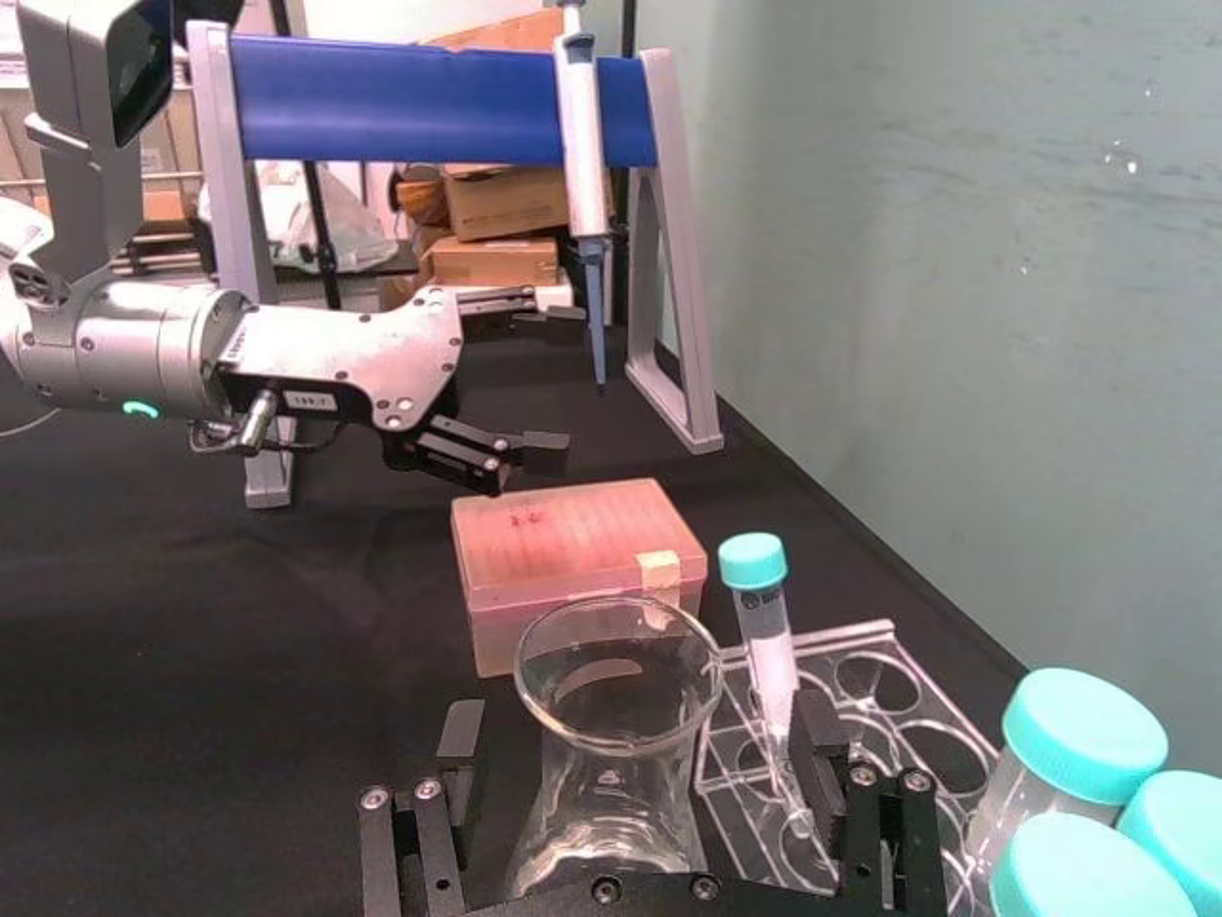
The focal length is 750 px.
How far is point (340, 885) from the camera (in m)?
0.27
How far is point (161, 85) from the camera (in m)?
0.25
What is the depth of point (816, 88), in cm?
107.8
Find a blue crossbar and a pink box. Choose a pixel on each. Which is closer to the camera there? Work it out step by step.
Blue crossbar: pixel (316, 100), depth ≈ 44.0 cm
Pink box: pixel (537, 553), depth ≈ 36.4 cm
Compare the depths: 36.4 < 44.0
Answer: pink box
